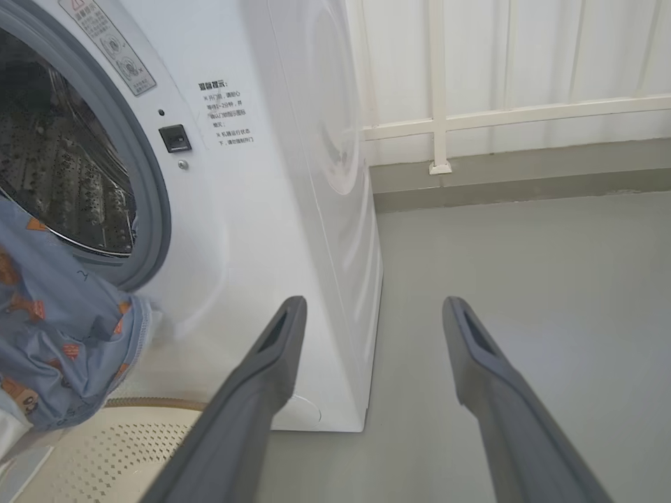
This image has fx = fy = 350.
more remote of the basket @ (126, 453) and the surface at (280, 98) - The basket @ (126, 453).
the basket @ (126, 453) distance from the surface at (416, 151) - 107 centimetres.
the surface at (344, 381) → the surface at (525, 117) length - 94 centimetres.
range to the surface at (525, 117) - 96 centimetres.
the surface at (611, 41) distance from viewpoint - 85 centimetres.
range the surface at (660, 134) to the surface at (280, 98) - 134 centimetres.
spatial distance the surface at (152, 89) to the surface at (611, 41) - 115 centimetres.
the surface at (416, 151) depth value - 114 centimetres.
